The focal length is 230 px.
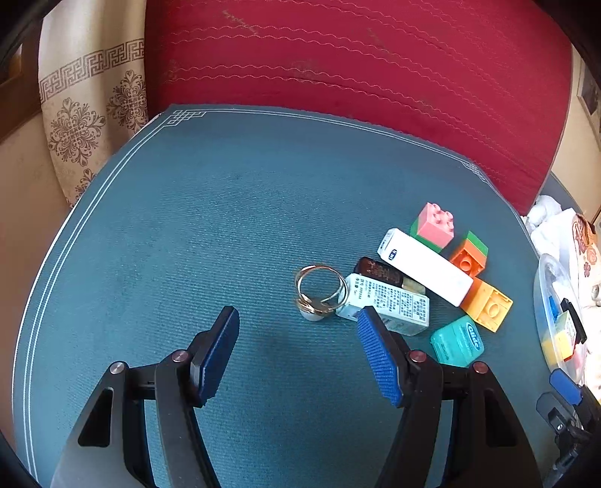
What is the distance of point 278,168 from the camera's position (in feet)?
0.84

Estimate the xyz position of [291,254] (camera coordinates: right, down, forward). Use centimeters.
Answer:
(-0.4, 0.3, 18.3)

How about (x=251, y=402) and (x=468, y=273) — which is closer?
(x=251, y=402)

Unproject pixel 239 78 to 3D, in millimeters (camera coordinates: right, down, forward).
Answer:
(-125, -376, 389)

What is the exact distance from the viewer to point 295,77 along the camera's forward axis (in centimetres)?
40.1

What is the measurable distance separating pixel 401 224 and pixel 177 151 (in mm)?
292

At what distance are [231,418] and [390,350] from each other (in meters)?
0.10

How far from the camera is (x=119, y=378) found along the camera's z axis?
0.05m

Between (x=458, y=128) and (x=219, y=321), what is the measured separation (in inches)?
29.26

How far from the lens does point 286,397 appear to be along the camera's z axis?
0.385ft

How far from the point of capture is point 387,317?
0.451ft

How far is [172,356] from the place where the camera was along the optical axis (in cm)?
7.0

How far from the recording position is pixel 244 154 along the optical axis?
0.883ft

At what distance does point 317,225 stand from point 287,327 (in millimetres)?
100

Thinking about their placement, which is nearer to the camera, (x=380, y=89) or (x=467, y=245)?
(x=467, y=245)

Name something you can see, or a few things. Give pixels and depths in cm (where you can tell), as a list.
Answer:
- long white box (424, 264): 14.6 cm
- teal mat (187, 225): 18.5 cm
- yellow-orange brick (486, 304): 13.8 cm
- teal floss case (456, 339): 13.6 cm
- gold key ring (319, 289)
- orange-and-green brick (469, 255): 18.0 cm

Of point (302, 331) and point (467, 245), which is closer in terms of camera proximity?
point (302, 331)

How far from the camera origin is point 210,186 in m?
0.22
